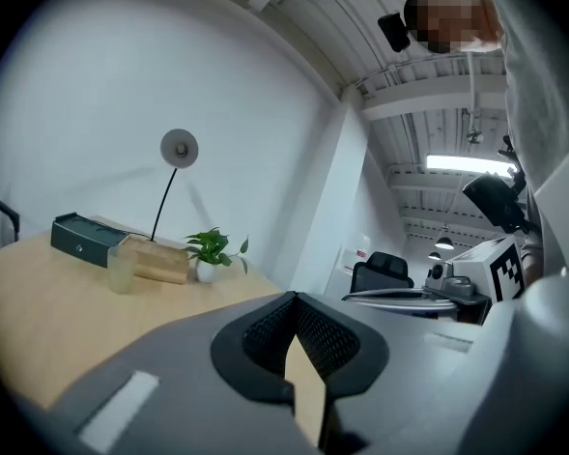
Question: How far into the scene is the spot at pixel (210, 275), counting from the camera, in centimeters?
Answer: 48.7 cm

Question: Which of the spot at pixel (410, 165) and the spot at pixel (318, 157) is at the front, depth-wise?
Answer: the spot at pixel (318, 157)

Question: Seen from the camera, which is farther off, the spot at pixel (220, 126) or the spot at pixel (329, 91)?
Answer: the spot at pixel (329, 91)

Question: Work out how far the spot at pixel (365, 158) is from the camera's viewpoint. (Unit: centimeters)
Answer: 189.6 cm

Question: The spot at pixel (410, 165) to the spot at pixel (329, 91), how far, in centimeters?
Answer: 209.4 cm

Question: At what distance from the camera does the spot at pixel (300, 129) appear, in centimeters?
Answer: 114.3 cm

